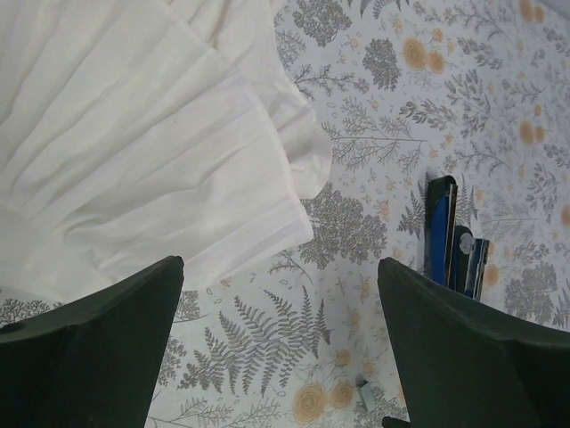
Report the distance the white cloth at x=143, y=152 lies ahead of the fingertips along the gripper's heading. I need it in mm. 121 millimeters
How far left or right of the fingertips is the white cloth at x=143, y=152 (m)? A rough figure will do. Left by 0.10 meters
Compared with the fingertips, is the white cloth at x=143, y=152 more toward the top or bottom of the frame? Top
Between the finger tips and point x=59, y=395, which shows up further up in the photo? The finger tips
